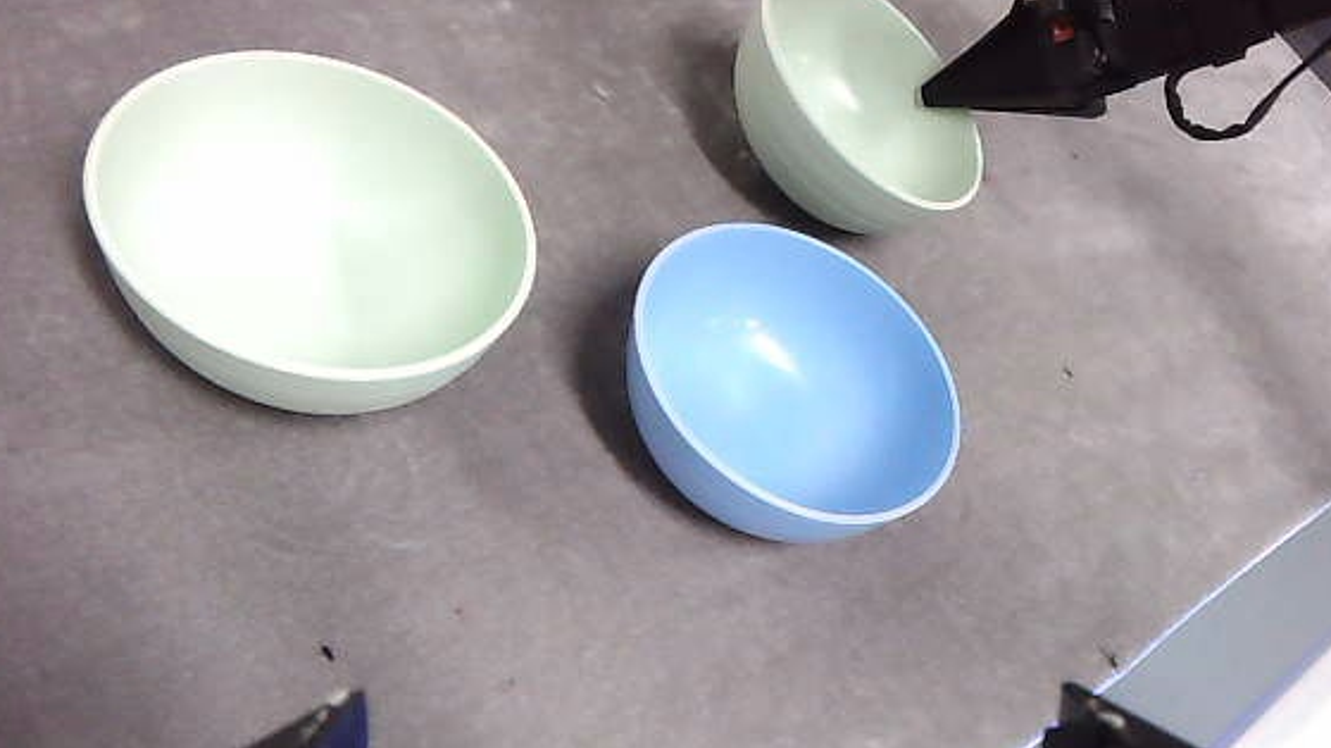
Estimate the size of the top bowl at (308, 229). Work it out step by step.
Physical size ≈ 13.7 cm
Edges: (156, 75), (455, 375)
Apparent size = √((455 − 156)² + (375 − 75)²) = 424 px
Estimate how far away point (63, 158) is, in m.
0.387
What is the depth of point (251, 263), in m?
0.387
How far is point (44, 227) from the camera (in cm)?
37.1
